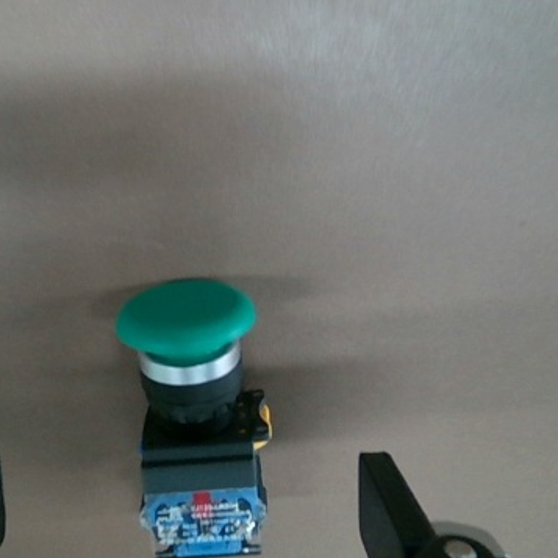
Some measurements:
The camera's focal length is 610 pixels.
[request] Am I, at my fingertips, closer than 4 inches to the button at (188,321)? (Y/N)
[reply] Y
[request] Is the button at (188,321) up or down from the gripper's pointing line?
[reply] up
